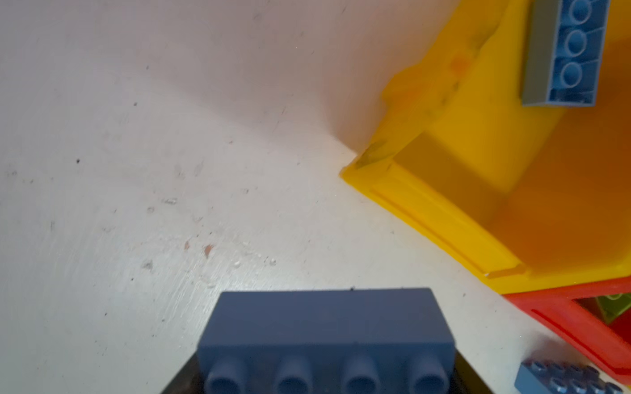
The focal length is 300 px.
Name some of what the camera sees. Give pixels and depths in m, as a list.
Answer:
- light blue studded plastic brick [325, 333]: 0.074 m

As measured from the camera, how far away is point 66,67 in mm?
159

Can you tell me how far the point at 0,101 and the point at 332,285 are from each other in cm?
20.5

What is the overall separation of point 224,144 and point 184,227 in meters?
0.052

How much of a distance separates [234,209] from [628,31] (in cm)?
25.7

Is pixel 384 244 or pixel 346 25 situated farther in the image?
pixel 384 244

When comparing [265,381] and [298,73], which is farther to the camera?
[298,73]

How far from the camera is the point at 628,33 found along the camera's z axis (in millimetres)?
170

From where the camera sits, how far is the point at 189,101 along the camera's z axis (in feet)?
0.551

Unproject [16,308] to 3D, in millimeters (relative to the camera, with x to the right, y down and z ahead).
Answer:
(-171, 59, 181)

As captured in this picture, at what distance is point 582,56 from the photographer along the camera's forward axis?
6.54 inches

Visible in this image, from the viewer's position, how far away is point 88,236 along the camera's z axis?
177 millimetres

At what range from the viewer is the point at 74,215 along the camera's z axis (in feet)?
0.570

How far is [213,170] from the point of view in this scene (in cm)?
17.7

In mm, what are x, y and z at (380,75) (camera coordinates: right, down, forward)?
(39, -68, 175)

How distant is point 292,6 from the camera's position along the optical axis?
0.163 metres

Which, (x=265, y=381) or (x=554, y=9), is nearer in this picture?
(x=265, y=381)

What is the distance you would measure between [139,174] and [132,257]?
0.047 metres
